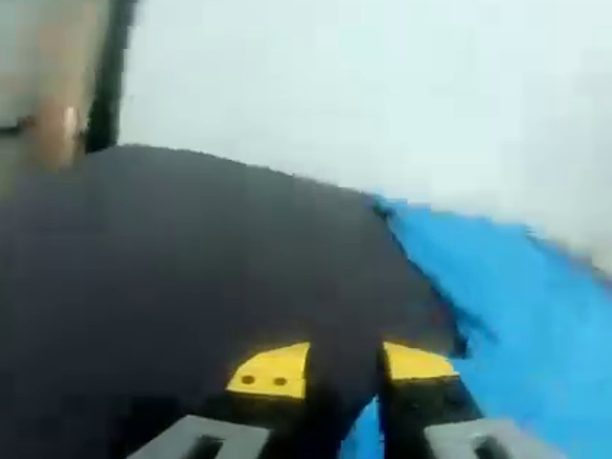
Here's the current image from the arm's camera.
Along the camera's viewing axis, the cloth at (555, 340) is 8.9 in out.
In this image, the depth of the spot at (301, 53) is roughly 20.6 in.
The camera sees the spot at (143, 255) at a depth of 9.4 in.
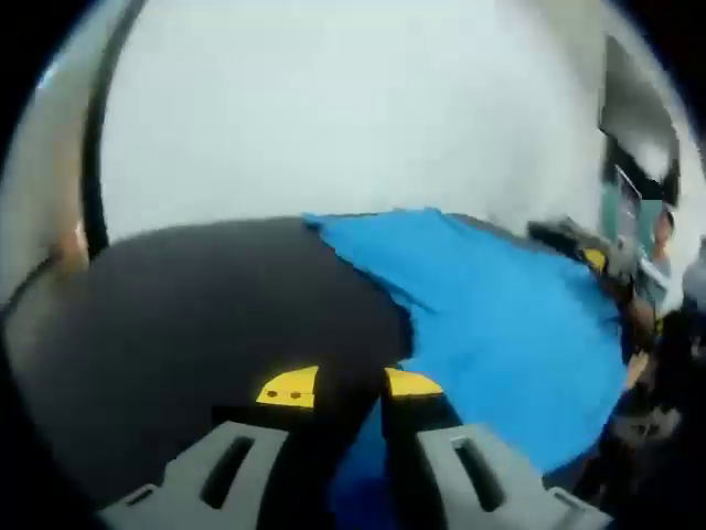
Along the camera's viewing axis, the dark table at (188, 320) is 7.2 in out.
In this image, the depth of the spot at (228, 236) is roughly 16.0 in.
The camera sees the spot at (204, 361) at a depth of 5.7 in.
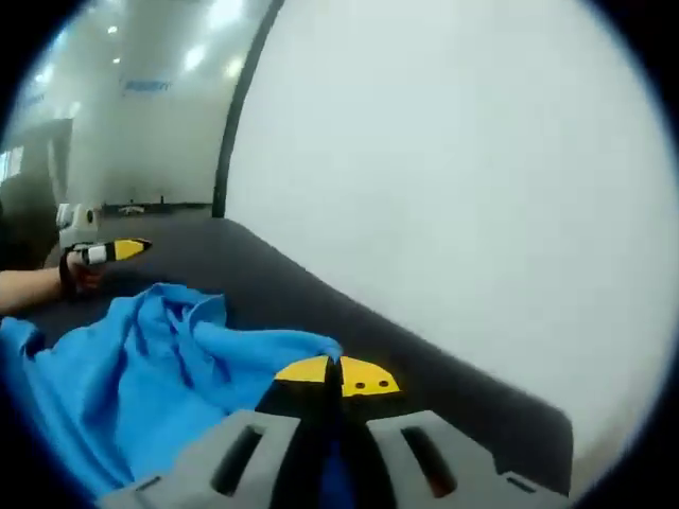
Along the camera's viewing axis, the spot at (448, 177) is 11.5 in out.
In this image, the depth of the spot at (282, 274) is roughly 18.8 in.
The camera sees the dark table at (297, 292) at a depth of 16.5 in.
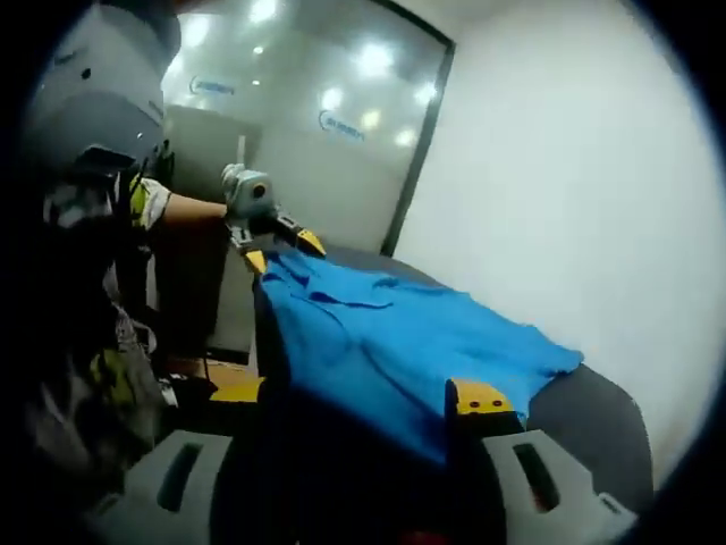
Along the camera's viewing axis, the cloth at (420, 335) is 10.9 in out.
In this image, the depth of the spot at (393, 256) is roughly 49.6 in.
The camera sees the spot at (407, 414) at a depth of 5.0 in.
